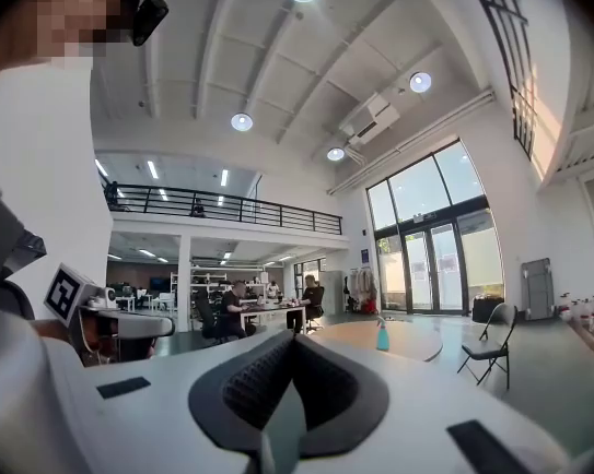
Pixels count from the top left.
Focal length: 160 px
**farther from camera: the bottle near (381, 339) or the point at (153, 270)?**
The point at (153, 270) lies farther out.

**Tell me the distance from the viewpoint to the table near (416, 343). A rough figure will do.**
0.7 meters or so.

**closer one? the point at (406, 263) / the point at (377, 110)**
I'd say the point at (377, 110).

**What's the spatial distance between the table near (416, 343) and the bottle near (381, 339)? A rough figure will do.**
About 0.2 meters.

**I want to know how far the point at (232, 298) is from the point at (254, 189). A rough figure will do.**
About 4.6 meters.

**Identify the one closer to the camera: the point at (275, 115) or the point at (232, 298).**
Should be the point at (232, 298).

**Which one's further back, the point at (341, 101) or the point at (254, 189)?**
I think the point at (254, 189).

